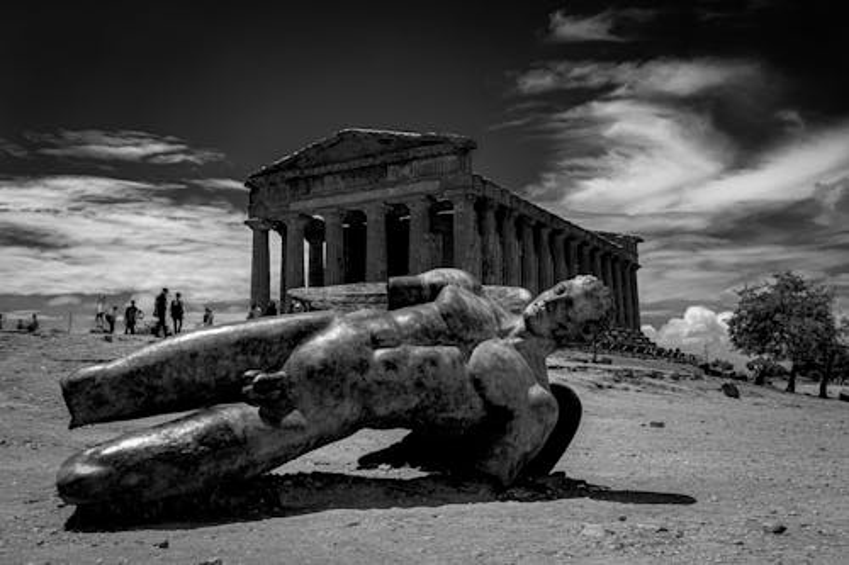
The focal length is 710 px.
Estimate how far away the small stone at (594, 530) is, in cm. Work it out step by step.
Edge pixels: (581, 530), (607, 531)
True size: about 15.1 cm
Size in the image = sqrt((607 - 581)^2 + (531 - 530)^2) = 26 px
Depth = focal length * true size / size in the image = 710 * 15.1 / 26 = 412.3 cm
